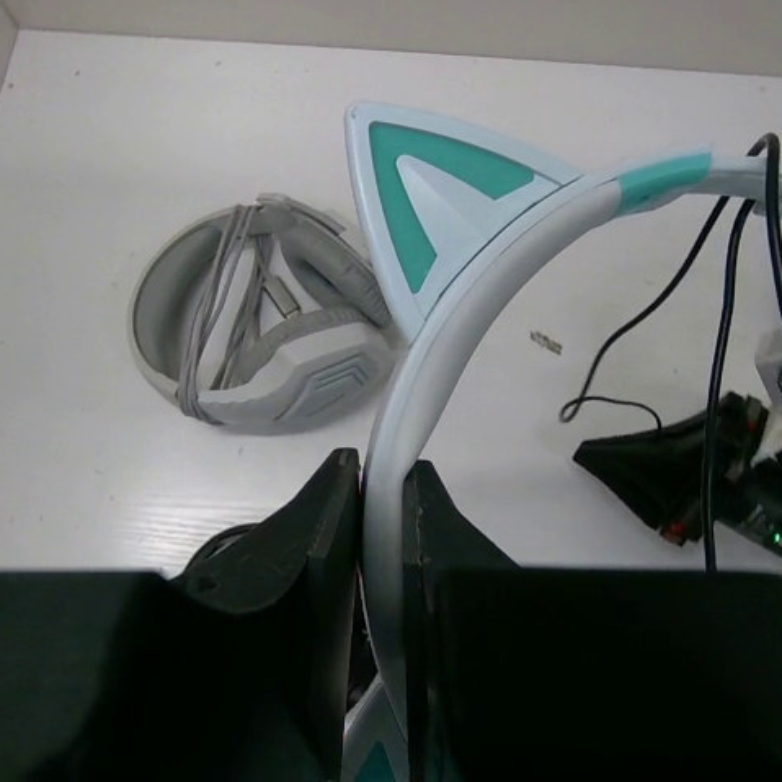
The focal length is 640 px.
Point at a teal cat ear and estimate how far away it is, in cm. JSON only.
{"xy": [438, 182], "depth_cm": 13.9}
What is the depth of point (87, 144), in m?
0.611
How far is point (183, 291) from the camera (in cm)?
54.2
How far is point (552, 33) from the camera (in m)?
0.618
